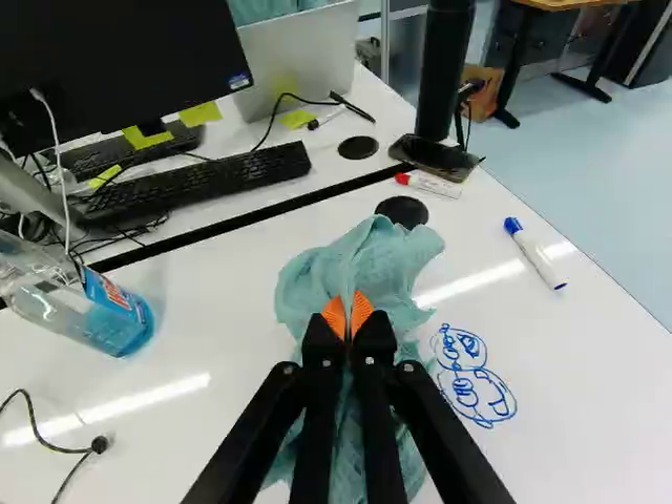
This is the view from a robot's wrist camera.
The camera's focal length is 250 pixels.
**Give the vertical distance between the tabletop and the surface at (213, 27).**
It's 0.228 m up.

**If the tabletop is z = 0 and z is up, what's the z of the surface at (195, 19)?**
Its height is 0.242 m.

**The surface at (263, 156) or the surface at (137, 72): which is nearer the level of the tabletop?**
It's the surface at (263, 156).

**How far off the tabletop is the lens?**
It's 0.308 m up.

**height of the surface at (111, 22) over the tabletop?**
It's 0.265 m up.

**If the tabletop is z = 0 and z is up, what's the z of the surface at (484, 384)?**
It's 0.000 m up.

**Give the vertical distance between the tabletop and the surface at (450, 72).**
Its height is 0.130 m.

